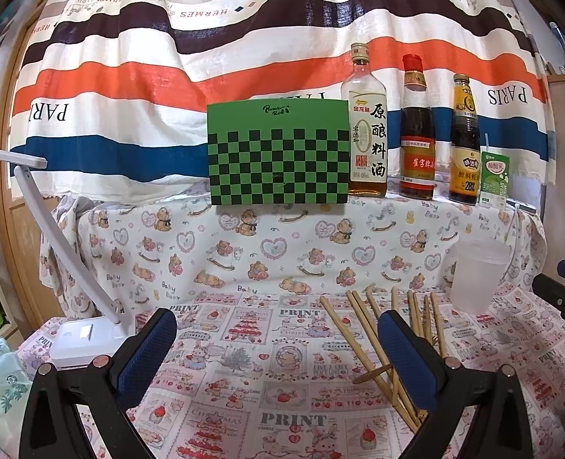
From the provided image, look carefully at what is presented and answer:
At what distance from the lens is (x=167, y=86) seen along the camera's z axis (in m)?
0.28

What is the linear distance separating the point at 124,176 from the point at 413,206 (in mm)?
436

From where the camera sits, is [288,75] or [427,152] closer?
[427,152]

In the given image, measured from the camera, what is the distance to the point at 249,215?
316 millimetres

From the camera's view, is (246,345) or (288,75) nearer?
(246,345)

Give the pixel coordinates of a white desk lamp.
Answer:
(83,331)

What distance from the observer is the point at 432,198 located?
1.160ft

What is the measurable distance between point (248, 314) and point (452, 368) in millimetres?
272

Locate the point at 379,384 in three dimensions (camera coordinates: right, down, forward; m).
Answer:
(0.093, 0.144, 0.173)

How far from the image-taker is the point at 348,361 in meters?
0.21

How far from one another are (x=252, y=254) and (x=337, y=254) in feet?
0.40

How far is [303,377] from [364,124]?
32.8 centimetres

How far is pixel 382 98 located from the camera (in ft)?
0.95

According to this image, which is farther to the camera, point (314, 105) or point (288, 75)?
point (288, 75)

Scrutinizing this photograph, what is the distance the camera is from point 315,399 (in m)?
0.17

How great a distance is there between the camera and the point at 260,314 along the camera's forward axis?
0.981 feet

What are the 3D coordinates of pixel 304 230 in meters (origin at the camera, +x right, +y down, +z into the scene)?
(0.030, 0.002, 0.319)

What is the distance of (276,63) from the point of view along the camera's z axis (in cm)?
31.0

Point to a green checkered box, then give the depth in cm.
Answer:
(277, 154), 27.1 cm
